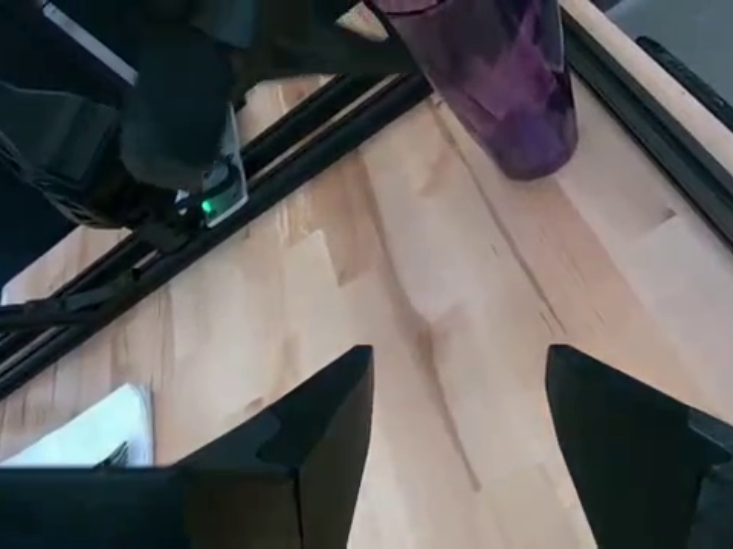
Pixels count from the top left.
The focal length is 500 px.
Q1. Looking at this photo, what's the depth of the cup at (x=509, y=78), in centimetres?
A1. 25.0 cm.

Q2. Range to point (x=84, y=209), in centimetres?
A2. 41.3 cm.

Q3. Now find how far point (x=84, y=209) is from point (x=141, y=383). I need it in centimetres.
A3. 16.7 cm.

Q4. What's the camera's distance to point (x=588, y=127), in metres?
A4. 0.324 m.

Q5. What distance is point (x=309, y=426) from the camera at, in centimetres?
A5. 6.8 cm.

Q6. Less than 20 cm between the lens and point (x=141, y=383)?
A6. No.

